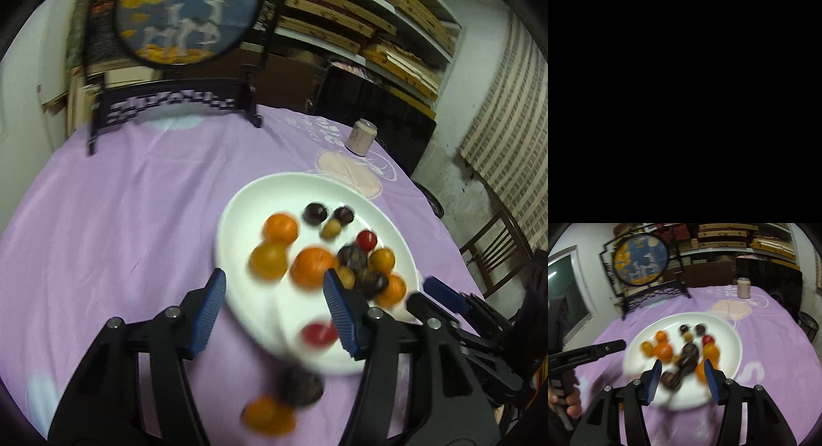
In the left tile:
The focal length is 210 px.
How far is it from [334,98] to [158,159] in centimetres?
104.4

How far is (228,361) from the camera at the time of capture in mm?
145

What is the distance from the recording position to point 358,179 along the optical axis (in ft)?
1.34

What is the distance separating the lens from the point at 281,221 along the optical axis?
0.22 m

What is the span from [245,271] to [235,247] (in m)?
0.03

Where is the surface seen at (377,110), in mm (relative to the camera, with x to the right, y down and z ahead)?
(627, -653, 1050)

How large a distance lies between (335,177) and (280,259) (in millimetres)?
257

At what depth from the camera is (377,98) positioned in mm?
997

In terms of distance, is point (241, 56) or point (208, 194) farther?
point (241, 56)

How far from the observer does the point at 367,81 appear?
0.92 meters

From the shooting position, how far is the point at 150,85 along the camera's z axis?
302mm

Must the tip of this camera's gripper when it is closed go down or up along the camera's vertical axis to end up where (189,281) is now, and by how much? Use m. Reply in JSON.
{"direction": "down", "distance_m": 0.024}

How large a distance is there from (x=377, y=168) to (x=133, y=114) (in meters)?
0.58

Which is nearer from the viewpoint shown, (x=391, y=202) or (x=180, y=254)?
(x=180, y=254)

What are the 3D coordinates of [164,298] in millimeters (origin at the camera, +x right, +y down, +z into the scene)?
(-97, 71, 159)

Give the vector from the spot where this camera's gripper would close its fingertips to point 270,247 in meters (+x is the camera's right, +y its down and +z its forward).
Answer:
(-0.003, -0.008, 0.060)

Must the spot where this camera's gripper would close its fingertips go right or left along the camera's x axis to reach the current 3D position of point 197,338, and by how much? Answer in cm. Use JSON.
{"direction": "left", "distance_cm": 2.9}

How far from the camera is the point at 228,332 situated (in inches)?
6.42

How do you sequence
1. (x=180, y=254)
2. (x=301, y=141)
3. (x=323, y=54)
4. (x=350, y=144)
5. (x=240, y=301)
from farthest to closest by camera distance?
(x=323, y=54), (x=350, y=144), (x=301, y=141), (x=180, y=254), (x=240, y=301)

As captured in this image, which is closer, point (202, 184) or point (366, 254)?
point (366, 254)

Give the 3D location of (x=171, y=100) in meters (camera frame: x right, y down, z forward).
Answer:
(-0.220, -0.250, 0.361)

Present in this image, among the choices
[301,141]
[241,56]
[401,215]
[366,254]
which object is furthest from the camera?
[241,56]

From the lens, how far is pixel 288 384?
5.02 inches

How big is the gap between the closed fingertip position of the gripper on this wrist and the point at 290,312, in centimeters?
8.0

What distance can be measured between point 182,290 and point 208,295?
9.8cm

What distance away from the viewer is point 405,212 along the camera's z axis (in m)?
0.38

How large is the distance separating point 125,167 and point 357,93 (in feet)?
3.87
